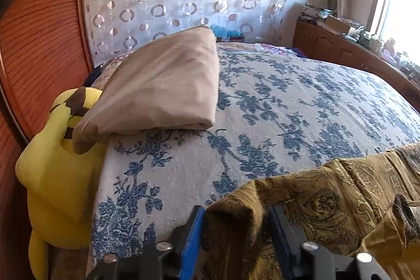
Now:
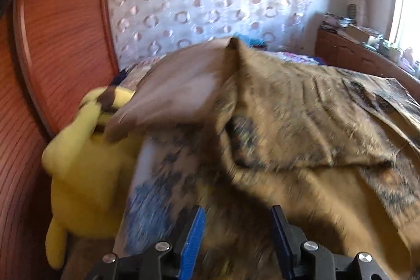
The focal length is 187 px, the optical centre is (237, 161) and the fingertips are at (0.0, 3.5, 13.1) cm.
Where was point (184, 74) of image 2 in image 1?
[150, 71]
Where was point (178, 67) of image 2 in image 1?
[145, 63]
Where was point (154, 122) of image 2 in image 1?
[115, 130]
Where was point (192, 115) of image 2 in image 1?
[155, 119]
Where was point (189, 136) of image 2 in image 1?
[155, 139]
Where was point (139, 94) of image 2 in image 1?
[103, 97]
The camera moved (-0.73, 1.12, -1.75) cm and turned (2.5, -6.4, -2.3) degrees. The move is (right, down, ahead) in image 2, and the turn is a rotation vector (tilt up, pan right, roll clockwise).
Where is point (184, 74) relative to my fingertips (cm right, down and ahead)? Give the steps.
Match in image 1: (150, 71)
Lens distortion: too large to triangulate
Depth by eye ≈ 21.8 cm
Right of the camera ≈ -7.0 cm
Down from the camera ≈ -11.3 cm
From the fingertips = (right, down, depth) − fingertips = (-7.0, -11.3, 21.8) − (0.0, 3.5, 13.1) = (-7.0, -14.8, 8.7) cm
Is that point where the fingertips would close? no
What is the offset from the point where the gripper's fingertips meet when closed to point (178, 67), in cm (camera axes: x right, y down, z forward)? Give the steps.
Match in image 1: (145, 63)
Lens distortion: too large to triangulate
Depth by eye ≈ 23.2 cm
Right of the camera ≈ -8.4 cm
Down from the camera ≈ -13.4 cm
From the fingertips = (right, down, depth) − fingertips = (-8.4, -13.4, 23.2) − (0.0, 3.5, 13.1) = (-8.4, -16.9, 10.1) cm
Is that point where the fingertips would close? no
